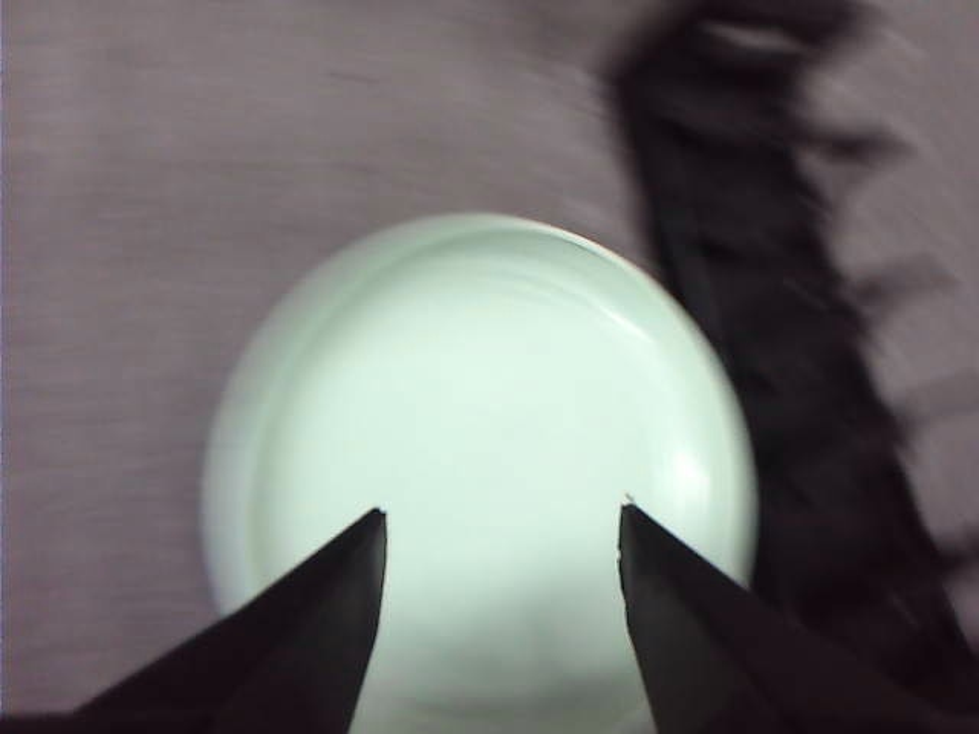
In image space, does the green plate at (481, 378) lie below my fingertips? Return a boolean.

False

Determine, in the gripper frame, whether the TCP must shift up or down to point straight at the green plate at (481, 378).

Down

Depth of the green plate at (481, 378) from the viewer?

Approx. 29 cm

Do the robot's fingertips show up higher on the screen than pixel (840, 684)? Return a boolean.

True

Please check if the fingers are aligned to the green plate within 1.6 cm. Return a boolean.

False

